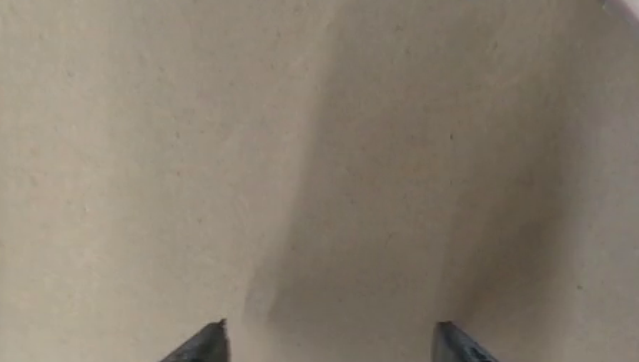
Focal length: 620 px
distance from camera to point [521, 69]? ~139 mm
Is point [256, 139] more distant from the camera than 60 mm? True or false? True
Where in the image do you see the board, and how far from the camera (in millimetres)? [27, 116], 174 mm
